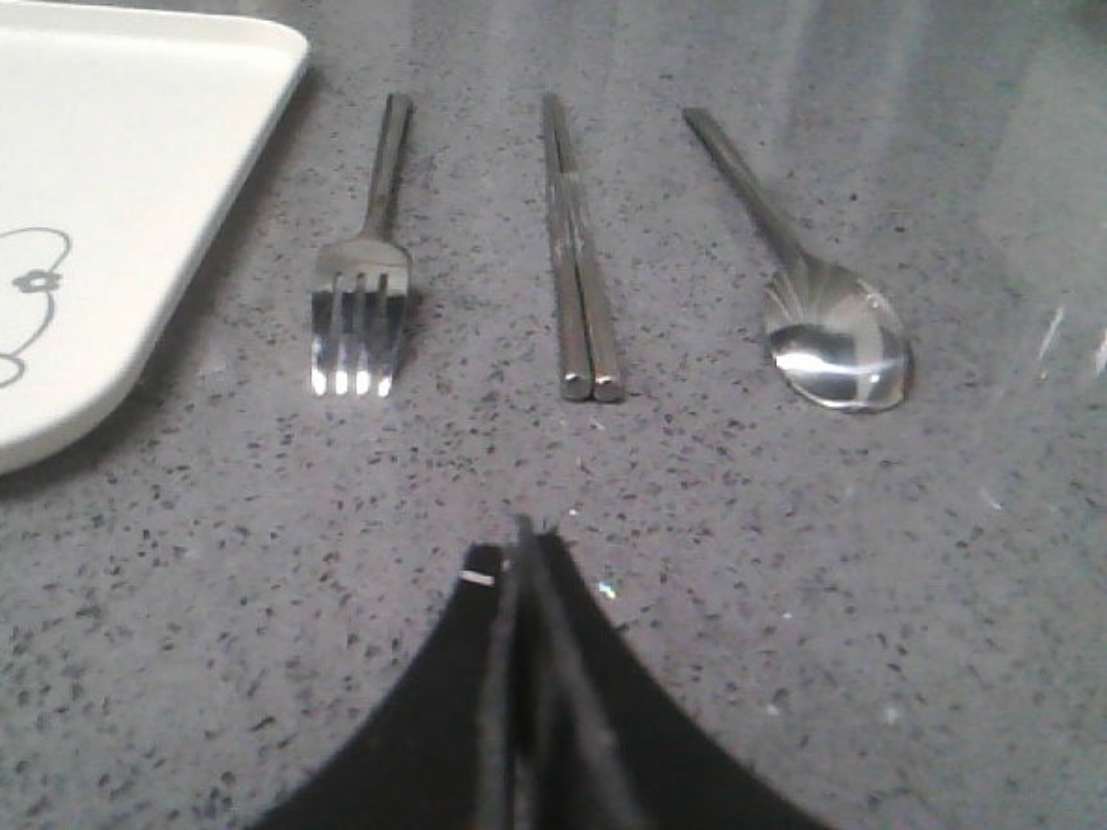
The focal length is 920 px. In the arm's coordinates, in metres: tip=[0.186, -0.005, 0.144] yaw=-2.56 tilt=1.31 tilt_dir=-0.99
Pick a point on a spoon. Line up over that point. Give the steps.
Spoon: at (809, 299)
Where the gripper would land: (521, 785)
Offset right in the picture ≈ 0.080 m
Offset up in the picture ≈ 0.139 m
Picture right, in the arm's axes = (cos(yaw), sin(yaw)) = (cos(-2.56), sin(-2.56)) = (-0.836, -0.549)
Picture up, in the arm's axes = (-sin(yaw), cos(yaw)) = (0.549, -0.836)
Move = offset right · picture right + offset up · picture up = 0.080 · (-0.836, -0.549) + 0.139 · (0.549, -0.836) = (0.009, -0.160) m
New position = tip + move = (0.186, -0.005) + (0.009, -0.160) = (0.195, -0.165) m
Distance to move = √(0.009² + (-0.160)²) = 0.160 m
Lined up to begin with (within 0.02 m)? 0.160 ≥ 0.02, so no
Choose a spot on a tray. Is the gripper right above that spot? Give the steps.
Tray: at (43, 215)
Where the gripper would land: (521, 785)
Offset right in the picture ≈ -0.135 m
Offset up in the picture ≈ 0.164 m
Picture right, in the arm's axes = (cos(yaw), sin(yaw)) = (cos(-2.56), sin(-2.56)) = (-0.836, -0.549)
Picture up, in the arm's axes = (-sin(yaw), cos(yaw)) = (0.549, -0.836)
Move = offset right · picture right + offset up · picture up = -0.135 · (-0.836, -0.549) + 0.164 · (0.549, -0.836) = (0.203, -0.063) m
New position = tip + move = (0.186, -0.005) + (0.203, -0.063) = (0.389, -0.068) m
Distance to move = √(0.203² + (-0.063)²) = 0.213 m
Lined up (within 0.02 m)? 0.213 ≥ 0.02, so no
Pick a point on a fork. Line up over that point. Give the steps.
Fork: at (364, 278)
Where the gripper would land: (521, 785)
Offset right in the picture ≈ -0.037 m
Offset up in the picture ≈ 0.120 m
Picture right, in the arm's axes = (cos(yaw), sin(yaw)) = (cos(-2.56), sin(-2.56)) = (-0.836, -0.549)
Picture up, in the arm's axes = (-sin(yaw), cos(yaw)) = (0.549, -0.836)
Move = offset right · picture right + offset up · picture up = -0.037 · (-0.836, -0.549) + 0.120 · (0.549, -0.836) = (0.097, -0.080) m
New position = tip + move = (0.186, -0.005) + (0.097, -0.080) = (0.283, -0.085) m
Distance to move = √(0.097² + (-0.080)²) = 0.126 m
Lined up to begin with (within 0.02 m)? 0.126 ≥ 0.02, so no
